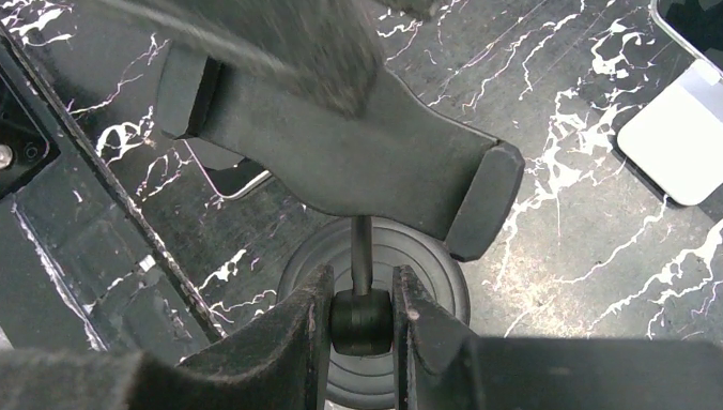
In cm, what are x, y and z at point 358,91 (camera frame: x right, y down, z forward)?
(0.0, -1.8, 7.5)

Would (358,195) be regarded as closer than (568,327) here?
Yes

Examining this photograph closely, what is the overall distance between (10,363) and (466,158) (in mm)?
84

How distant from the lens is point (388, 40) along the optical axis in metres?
0.34

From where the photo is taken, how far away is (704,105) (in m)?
0.29

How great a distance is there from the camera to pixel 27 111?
37.0 centimetres

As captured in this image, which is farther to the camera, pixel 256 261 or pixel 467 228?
pixel 256 261

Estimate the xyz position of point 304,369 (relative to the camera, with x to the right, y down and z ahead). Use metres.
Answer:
(-0.011, 0.032, 0.091)

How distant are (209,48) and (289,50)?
0.51 inches

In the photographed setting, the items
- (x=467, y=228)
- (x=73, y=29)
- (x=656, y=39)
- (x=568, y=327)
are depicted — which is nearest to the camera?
(x=467, y=228)

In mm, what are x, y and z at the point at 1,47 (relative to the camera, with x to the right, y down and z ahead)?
(-288, -126, 388)

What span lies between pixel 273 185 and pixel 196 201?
0.06 m

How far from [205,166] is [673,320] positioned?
0.33 metres

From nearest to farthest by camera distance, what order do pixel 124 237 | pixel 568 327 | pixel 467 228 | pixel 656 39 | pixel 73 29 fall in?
pixel 467 228 → pixel 568 327 → pixel 656 39 → pixel 124 237 → pixel 73 29

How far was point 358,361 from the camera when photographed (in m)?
0.26

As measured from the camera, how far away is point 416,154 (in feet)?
0.33

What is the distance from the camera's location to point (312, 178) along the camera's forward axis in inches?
4.18

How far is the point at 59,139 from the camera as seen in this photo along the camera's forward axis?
36.8cm

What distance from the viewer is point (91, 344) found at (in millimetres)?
331

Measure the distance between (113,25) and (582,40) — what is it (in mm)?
355

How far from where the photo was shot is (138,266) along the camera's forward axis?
339 millimetres

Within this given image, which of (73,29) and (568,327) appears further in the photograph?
(73,29)

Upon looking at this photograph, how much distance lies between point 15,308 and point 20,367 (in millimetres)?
391
